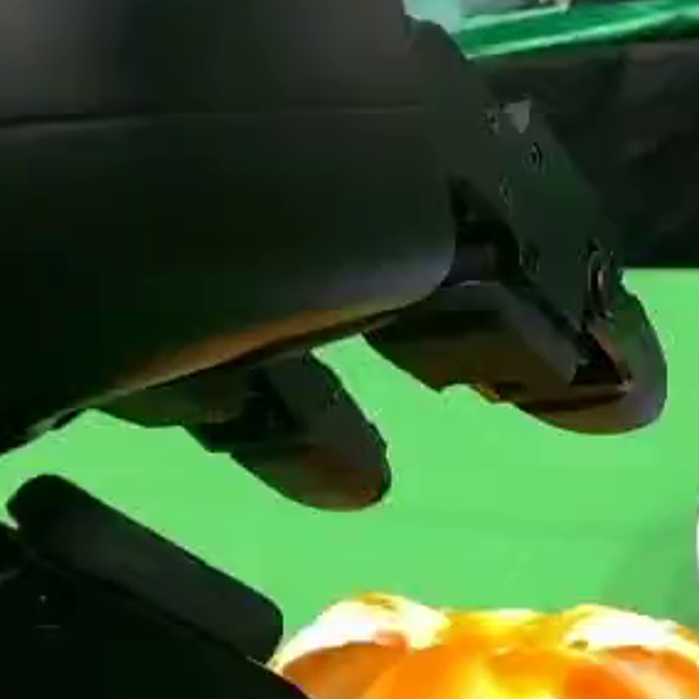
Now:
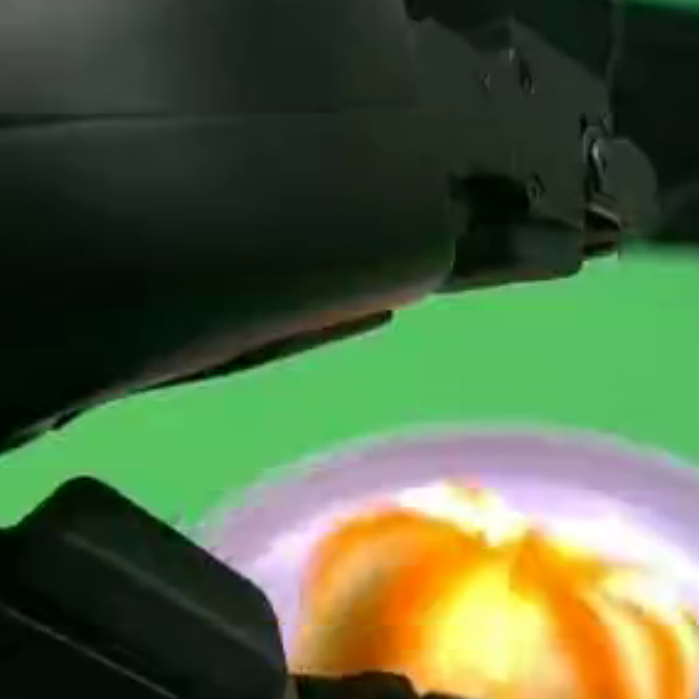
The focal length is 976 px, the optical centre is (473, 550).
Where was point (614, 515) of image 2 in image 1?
out of view
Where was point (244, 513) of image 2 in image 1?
out of view
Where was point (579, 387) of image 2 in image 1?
out of view
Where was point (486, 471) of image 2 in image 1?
out of view
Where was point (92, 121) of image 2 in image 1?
on the gripper
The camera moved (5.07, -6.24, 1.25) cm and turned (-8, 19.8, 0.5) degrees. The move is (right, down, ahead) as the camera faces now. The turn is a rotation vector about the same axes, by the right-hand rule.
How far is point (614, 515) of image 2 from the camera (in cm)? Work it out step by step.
In image 1: out of view, so can't triangulate
Estimated depth ~ 31.4 cm
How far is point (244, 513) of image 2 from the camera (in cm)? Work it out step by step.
In image 1: out of view, so can't triangulate
Estimated depth ~ 28.6 cm
